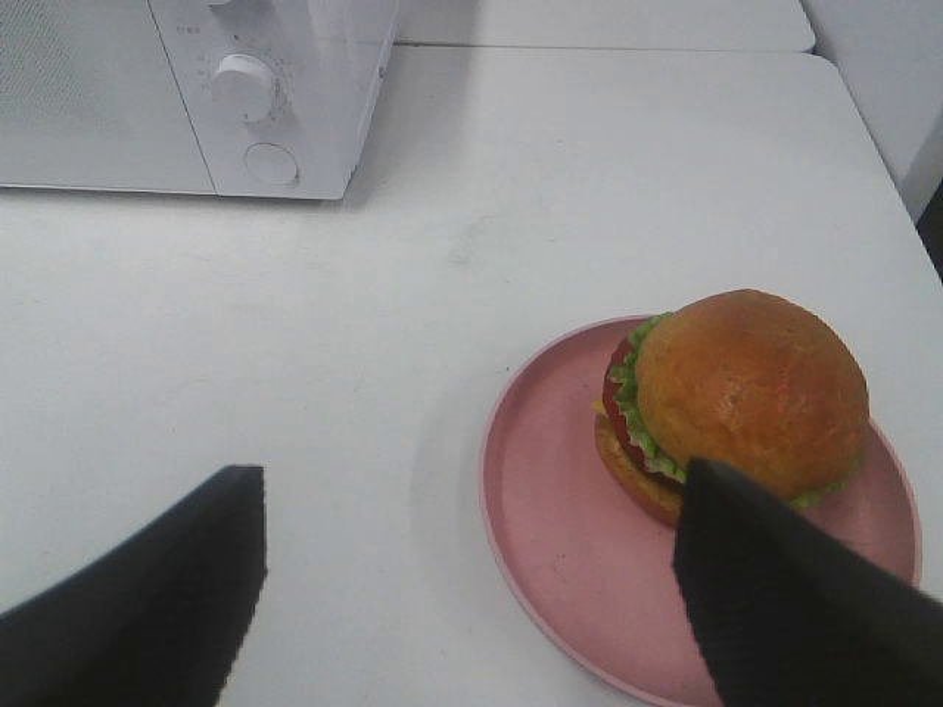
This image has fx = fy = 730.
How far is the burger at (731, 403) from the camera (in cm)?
33.1
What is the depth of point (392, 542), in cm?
37.5
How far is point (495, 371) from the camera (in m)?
0.444
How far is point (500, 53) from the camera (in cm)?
68.0
